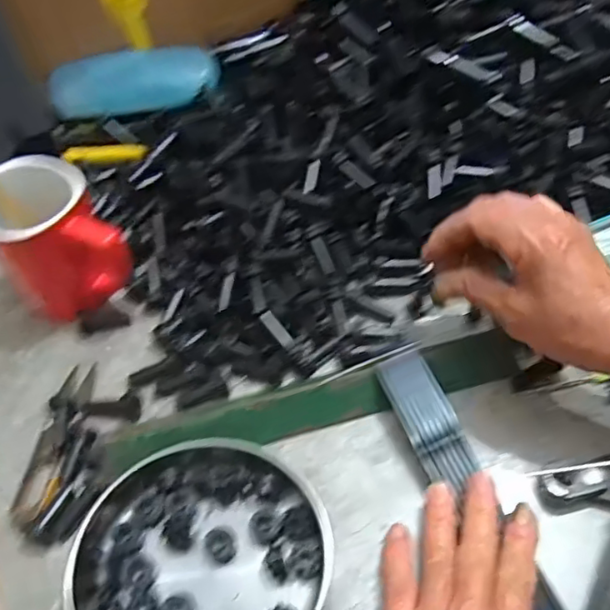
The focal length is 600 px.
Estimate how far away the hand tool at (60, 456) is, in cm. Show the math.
Edges: (95, 365), (29, 543)
Real span across the view ≈ 12.2 cm
Apparent span = √((95 - 29)² + (543 - 365)²) = 190 px
Depth = focal length · real span / apparent span = 600 · 12.2 / 190 = 38.5 cm
